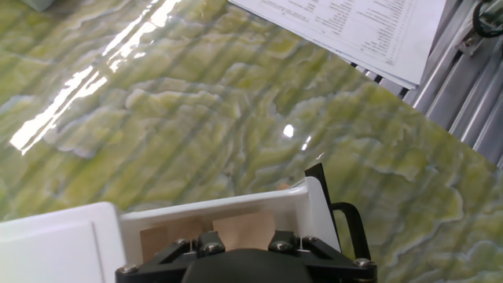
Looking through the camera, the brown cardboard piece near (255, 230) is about 28.3cm away.
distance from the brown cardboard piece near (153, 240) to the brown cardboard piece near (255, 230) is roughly 7.8cm
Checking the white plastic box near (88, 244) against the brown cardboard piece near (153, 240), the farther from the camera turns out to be the brown cardboard piece.
